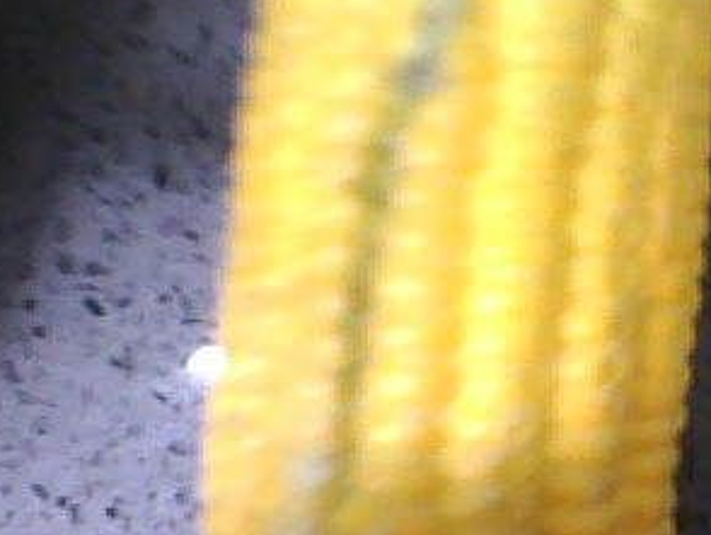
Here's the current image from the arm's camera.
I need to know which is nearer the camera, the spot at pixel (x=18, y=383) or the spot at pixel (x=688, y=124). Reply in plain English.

Pretty sure it's the spot at pixel (x=688, y=124).

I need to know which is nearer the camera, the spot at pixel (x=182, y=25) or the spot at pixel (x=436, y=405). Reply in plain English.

Pretty sure it's the spot at pixel (x=436, y=405).

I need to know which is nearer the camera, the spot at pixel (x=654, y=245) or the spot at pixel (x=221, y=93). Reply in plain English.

Pretty sure it's the spot at pixel (x=654, y=245).

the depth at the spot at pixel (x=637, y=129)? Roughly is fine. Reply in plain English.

That's 10cm.

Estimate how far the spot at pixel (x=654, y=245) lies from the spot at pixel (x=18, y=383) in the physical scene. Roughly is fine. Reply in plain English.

Around 9cm.

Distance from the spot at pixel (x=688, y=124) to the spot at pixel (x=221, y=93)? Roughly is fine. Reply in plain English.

That's roughly 6cm.

